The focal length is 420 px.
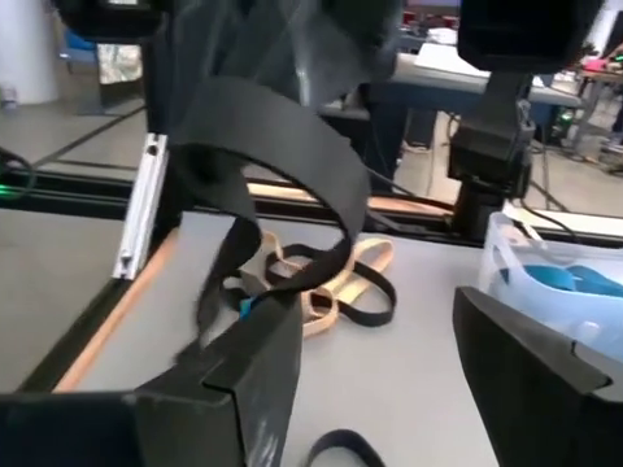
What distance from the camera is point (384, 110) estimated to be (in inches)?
34.64

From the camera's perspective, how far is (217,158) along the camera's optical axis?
9.0 centimetres

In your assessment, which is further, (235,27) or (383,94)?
(383,94)

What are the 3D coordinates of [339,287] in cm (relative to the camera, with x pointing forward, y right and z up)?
(40.1, 2.7, -5.1)

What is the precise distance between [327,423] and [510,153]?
318mm

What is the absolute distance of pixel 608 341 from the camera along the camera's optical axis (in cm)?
32.3

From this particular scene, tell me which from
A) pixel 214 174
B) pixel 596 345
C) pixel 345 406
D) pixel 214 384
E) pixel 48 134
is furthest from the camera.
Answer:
pixel 48 134

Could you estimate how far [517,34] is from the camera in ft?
0.439

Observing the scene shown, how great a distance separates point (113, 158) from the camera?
9.421 feet

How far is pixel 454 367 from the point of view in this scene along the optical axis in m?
0.335

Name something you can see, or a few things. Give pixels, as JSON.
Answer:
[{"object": "band", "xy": [292, 140]}]

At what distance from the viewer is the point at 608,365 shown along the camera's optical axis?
64 mm

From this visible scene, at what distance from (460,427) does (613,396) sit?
26.2cm

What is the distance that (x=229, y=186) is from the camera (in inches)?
3.76

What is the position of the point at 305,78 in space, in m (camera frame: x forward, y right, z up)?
(0.109, -0.001, 0.039)

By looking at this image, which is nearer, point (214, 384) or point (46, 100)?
point (214, 384)

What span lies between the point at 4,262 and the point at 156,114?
5.334 ft

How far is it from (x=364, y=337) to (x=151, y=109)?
31.5cm
